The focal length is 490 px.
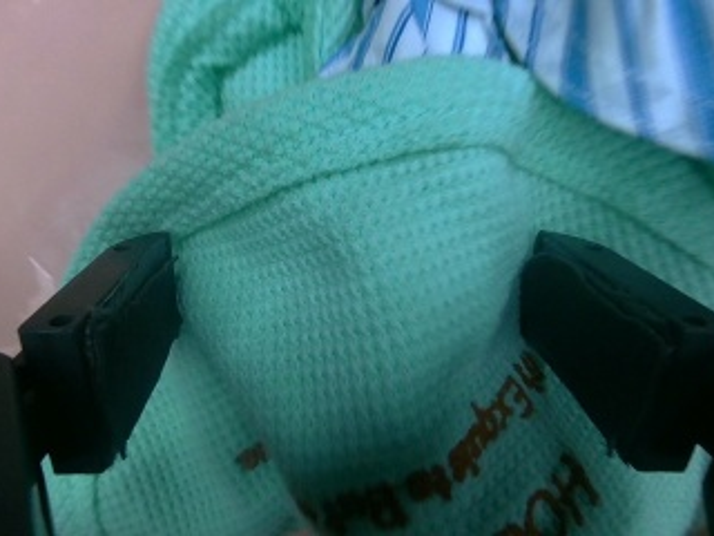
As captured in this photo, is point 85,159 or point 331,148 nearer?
point 331,148

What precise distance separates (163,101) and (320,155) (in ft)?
0.136

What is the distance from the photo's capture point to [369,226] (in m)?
0.073

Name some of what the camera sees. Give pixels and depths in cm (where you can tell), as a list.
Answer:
- green cloth [369,336]: 7.1 cm
- blue-and-white striped cloth [623,68]

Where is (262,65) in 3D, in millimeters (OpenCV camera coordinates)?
(-18, -39, 92)

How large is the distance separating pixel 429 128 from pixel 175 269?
0.165 ft

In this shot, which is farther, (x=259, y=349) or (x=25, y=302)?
(x=25, y=302)

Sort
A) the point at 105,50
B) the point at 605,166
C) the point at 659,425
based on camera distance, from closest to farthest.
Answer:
the point at 659,425, the point at 605,166, the point at 105,50

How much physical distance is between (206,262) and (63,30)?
83mm

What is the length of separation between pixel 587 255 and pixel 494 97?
3.0cm

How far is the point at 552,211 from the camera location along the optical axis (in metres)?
0.093

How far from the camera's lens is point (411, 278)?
7.3cm

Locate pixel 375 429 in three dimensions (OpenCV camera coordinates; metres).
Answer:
(0.003, 0.024, 0.073)

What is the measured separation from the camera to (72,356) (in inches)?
2.40

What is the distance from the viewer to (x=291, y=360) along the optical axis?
0.246 feet

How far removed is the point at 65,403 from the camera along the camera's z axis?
63 millimetres

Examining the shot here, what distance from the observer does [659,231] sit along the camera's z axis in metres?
0.091

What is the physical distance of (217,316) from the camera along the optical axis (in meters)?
0.081
